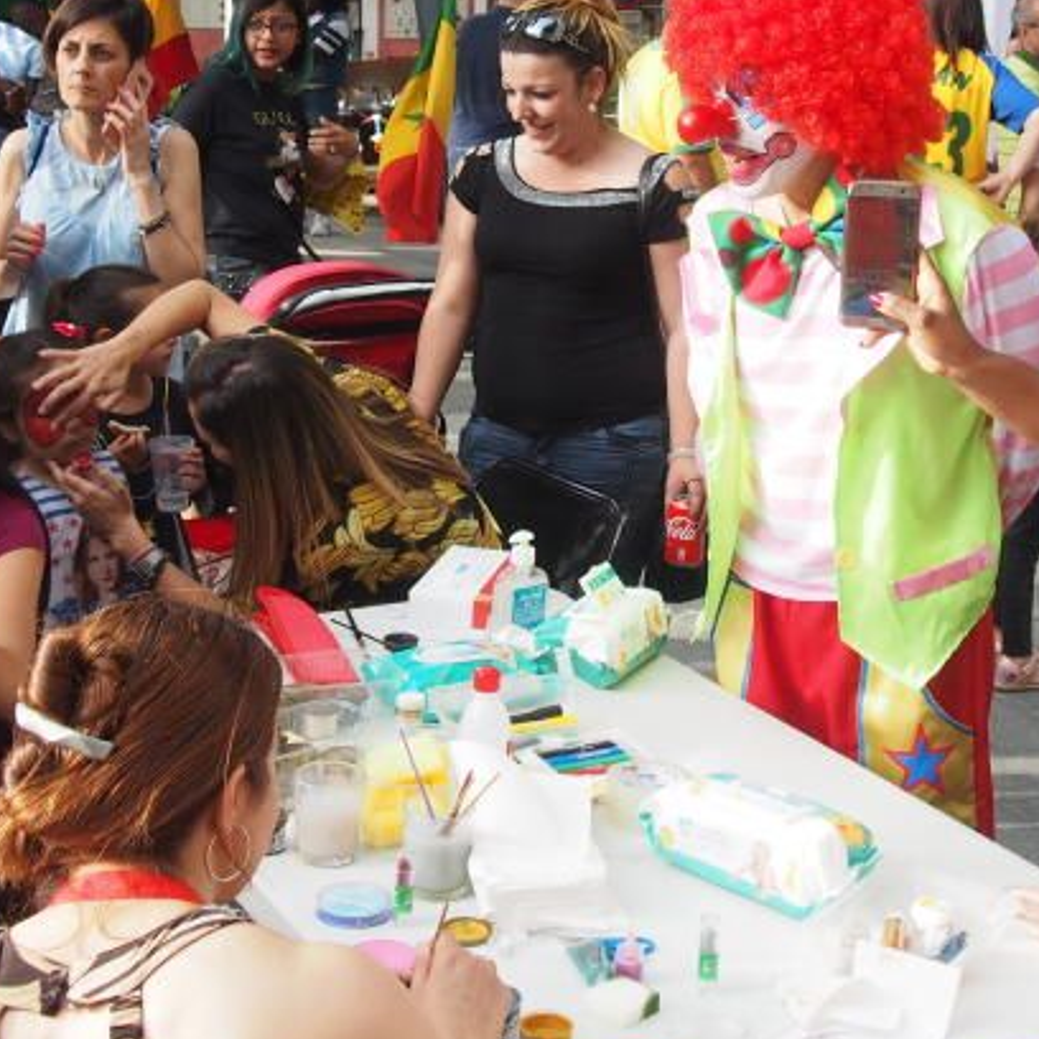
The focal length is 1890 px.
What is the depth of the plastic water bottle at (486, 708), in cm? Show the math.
Edge pixels: (496, 665), (480, 749)
Real size ≈ 12.6 cm
Size in the image = √((496 - 480)² + (749 - 665)²) = 86 px
Distance from the camera = focal length × real size / size in the image = 1890 × 12.6 / 86 = 276.9 cm
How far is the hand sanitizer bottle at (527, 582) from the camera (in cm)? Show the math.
Edge pixels: (529, 531), (529, 632)
Real size ≈ 18.0 cm
Size in the image = 632 - 531 = 101 px
Distance from the camera = focal length × real size / size in the image = 1890 × 18.0 / 101 = 336.8 cm
